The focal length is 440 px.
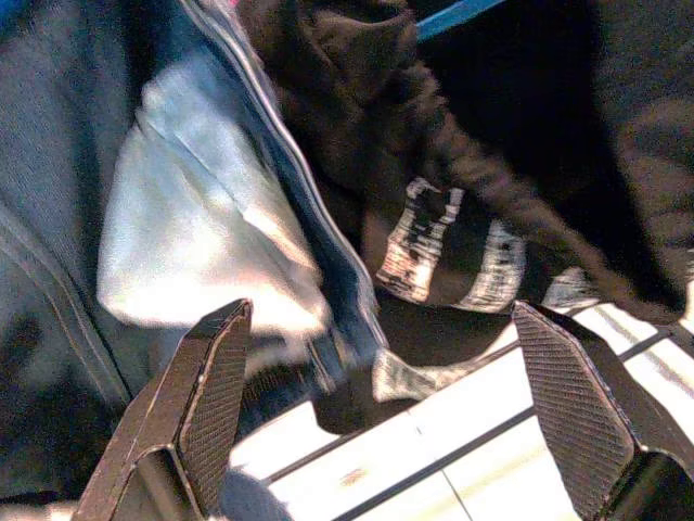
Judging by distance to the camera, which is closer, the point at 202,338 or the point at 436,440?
the point at 202,338

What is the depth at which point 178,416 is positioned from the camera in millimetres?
73

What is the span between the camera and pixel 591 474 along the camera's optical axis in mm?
79

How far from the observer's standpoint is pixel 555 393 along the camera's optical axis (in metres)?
0.094

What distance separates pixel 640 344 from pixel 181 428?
952mm

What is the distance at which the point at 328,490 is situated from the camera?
2.662ft

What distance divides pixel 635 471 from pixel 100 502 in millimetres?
81

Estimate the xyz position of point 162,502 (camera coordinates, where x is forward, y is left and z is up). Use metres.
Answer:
(0.070, 0.029, -0.040)

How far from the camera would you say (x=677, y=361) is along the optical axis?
79.0 centimetres

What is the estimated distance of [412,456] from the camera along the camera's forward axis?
2.659 ft

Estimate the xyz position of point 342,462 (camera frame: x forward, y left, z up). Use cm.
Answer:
(83.0, 0.9, -39.5)

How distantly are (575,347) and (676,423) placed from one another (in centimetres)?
2.0

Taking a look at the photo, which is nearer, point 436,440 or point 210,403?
point 210,403

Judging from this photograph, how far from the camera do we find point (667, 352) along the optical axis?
31.56 inches

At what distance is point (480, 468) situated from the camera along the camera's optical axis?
77.7 centimetres

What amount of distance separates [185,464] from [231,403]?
0.023 metres

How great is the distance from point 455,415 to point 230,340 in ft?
2.706

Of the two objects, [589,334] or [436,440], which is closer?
[589,334]

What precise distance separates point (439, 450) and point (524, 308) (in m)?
0.789

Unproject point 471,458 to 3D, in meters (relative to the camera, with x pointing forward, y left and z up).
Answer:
(0.789, -0.224, -0.368)

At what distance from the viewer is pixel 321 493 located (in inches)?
31.90
